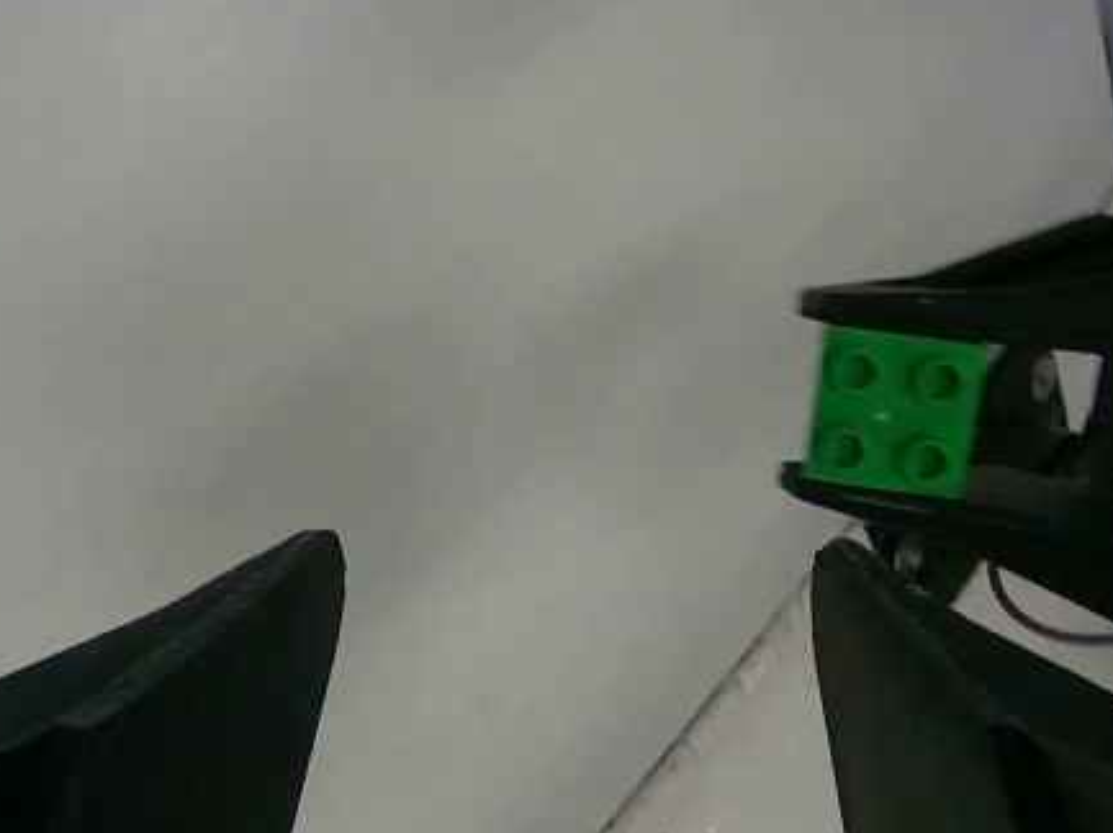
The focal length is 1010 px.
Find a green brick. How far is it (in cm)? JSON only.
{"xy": [893, 425], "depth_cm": 19.9}
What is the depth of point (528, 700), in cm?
43.3
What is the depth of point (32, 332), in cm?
28.4
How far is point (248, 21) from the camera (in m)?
0.305
